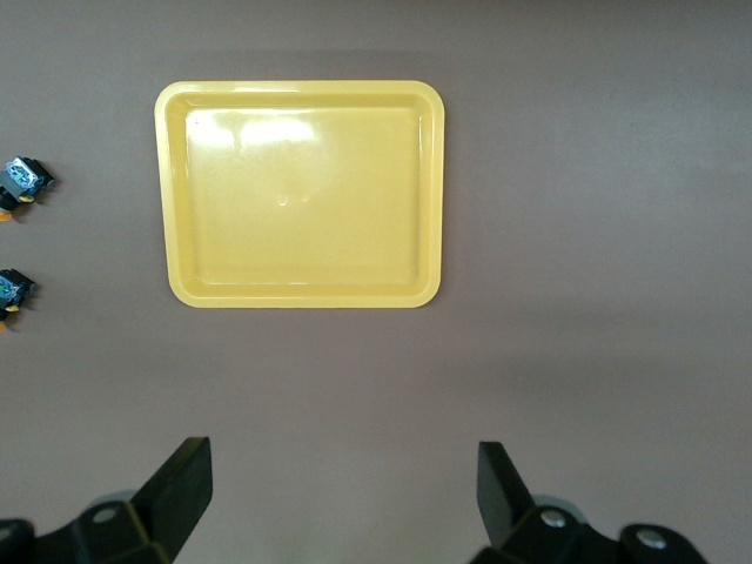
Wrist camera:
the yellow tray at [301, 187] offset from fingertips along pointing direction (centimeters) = 42.1
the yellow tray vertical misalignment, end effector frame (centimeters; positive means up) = 13.2
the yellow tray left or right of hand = left
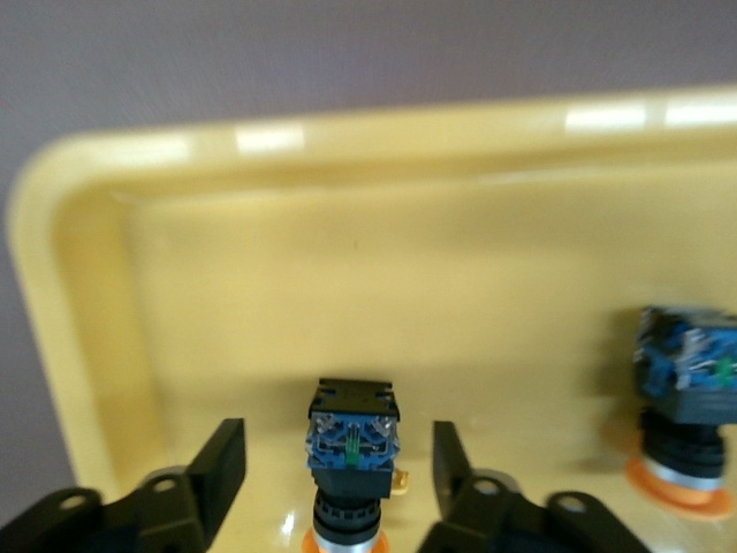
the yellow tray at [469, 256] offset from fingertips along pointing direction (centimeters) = 3.0
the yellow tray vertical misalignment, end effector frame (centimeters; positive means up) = 6.6
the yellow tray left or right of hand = right
